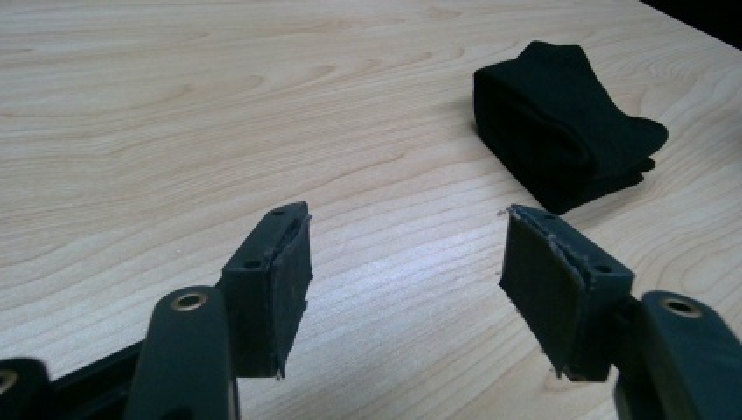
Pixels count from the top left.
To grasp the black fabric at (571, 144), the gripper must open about 10.1 centimeters.
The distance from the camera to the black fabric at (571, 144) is 18.1 centimeters.
